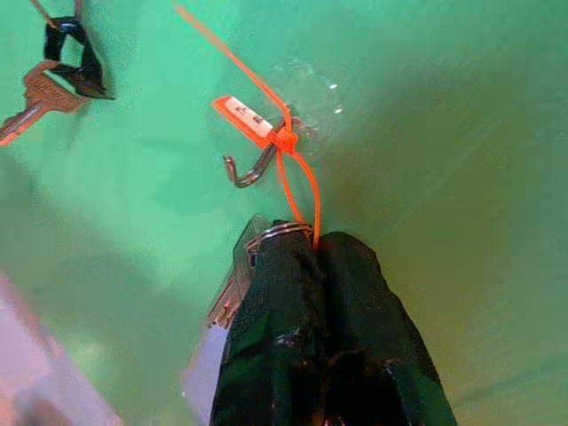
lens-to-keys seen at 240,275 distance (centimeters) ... 11.3
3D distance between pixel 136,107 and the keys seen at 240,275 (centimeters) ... 7.4
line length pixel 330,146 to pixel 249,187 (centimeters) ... 3.1
